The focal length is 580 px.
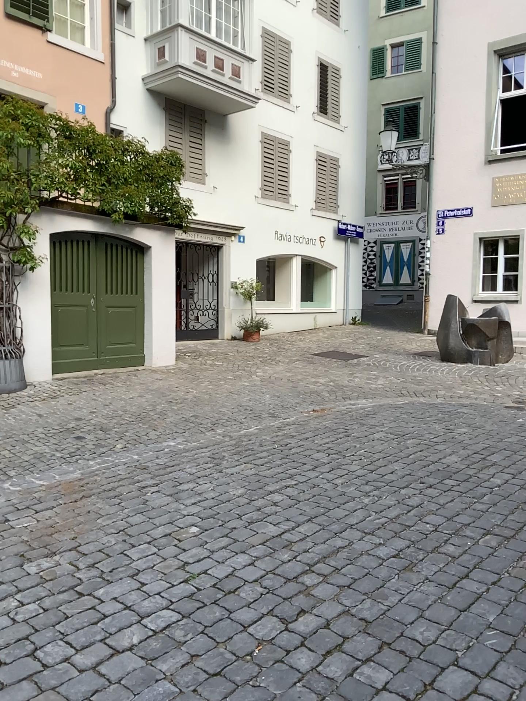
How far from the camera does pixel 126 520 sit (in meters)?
3.51

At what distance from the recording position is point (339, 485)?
4172mm

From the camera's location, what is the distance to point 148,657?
2229 millimetres

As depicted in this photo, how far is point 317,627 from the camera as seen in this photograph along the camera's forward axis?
242 cm

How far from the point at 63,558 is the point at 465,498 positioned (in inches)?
100

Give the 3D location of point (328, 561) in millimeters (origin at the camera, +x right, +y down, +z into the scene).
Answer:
(333, 1099, 3006)

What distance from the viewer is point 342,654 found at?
7.38ft

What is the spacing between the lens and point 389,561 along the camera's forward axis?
9.87 feet

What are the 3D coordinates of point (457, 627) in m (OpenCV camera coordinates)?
(0.81, 1.16, 2.43)

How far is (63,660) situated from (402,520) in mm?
2082

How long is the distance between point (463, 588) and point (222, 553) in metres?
1.21

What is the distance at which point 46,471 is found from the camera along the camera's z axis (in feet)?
14.6

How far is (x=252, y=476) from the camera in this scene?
434 cm

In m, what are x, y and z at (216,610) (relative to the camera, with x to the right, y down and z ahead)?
(-0.21, 1.14, 2.54)

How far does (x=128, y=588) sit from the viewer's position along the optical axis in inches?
107
